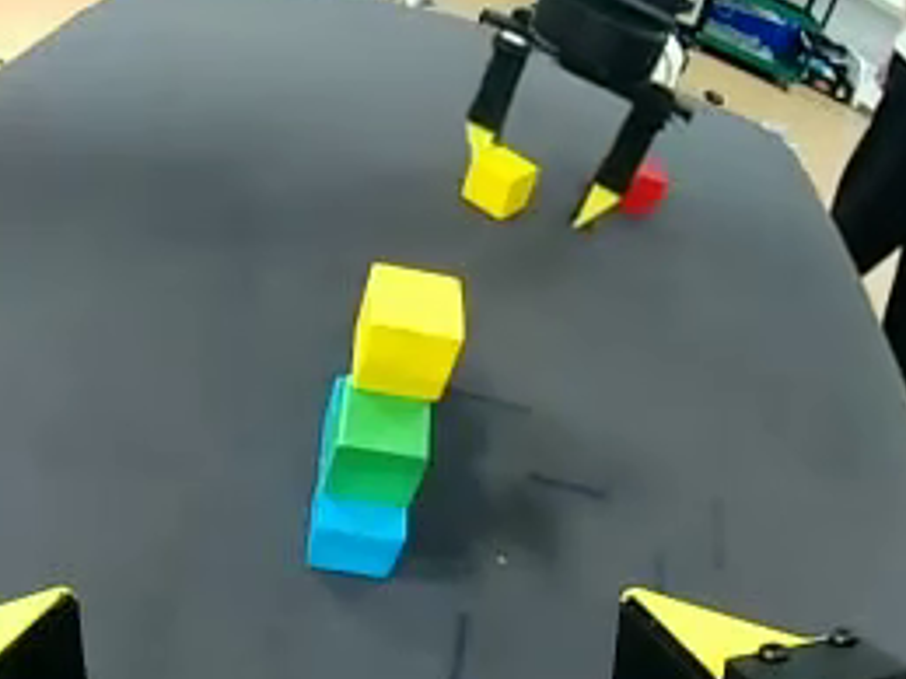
If you pan a magnifier upward starting at the photo's bottom edge, which of the green cube located at x=372, y=435 or the blue cube located at x=358, y=540 does it pass over first?
the blue cube
Would a leftward swipe starting at the red cube located at x=659, y=183, as seen by the camera, head toward the green cube located at x=372, y=435?
yes
If you slide a sheet of paper up over the printed photo from its bottom edge, which of the red cube located at x=659, y=183 or the blue cube located at x=358, y=540 gets hidden first?
the blue cube
Is it untrue that the red cube located at x=659, y=183 is not left of the green cube located at x=372, y=435?
no
If depth is the z coordinate along the optical axis, pointing away from the lens, is the depth of the green cube located at x=372, y=435 higher than that of the red cube located at x=659, y=183?
no
Would it be correct to say the green cube located at x=372, y=435 sits farther from the lens than the red cube located at x=659, y=183?
no
